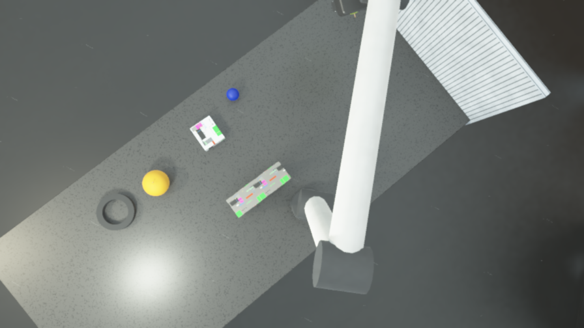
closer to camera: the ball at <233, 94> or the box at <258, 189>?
The box.
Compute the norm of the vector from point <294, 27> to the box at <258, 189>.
0.60 m.
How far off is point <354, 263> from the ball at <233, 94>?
0.79 m.
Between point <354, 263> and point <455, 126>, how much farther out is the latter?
0.73 m.
